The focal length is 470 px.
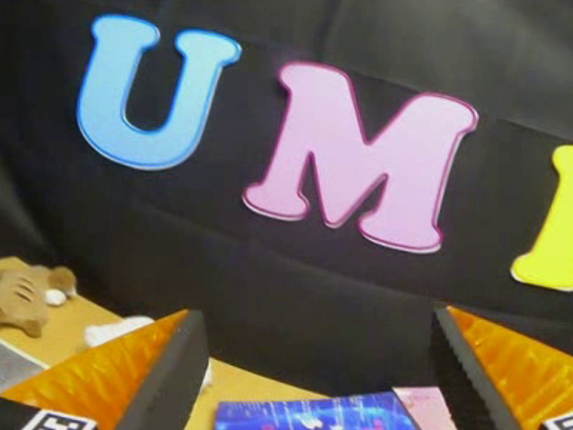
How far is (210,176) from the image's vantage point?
0.864 meters

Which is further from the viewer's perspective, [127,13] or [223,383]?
[127,13]

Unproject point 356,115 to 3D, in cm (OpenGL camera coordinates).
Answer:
(12.2, 19.9, -79.8)

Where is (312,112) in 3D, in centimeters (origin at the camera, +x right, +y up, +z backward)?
(4.5, 20.8, -81.0)

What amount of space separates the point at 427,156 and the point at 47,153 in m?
0.802

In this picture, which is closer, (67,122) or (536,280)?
(536,280)

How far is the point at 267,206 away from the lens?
2.787 feet

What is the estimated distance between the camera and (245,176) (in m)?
0.851

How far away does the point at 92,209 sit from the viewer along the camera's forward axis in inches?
36.99

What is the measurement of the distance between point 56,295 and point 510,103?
37.10 inches

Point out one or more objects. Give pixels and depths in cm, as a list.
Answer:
- small brown plush toy (25, 297): 72.1 cm

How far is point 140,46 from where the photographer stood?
2.830ft

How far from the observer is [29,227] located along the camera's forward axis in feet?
3.371

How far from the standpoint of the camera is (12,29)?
3.101 ft

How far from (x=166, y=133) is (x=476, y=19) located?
0.639 metres

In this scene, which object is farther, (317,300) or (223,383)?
(317,300)

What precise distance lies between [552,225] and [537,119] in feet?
0.743

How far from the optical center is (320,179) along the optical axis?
2.704 feet
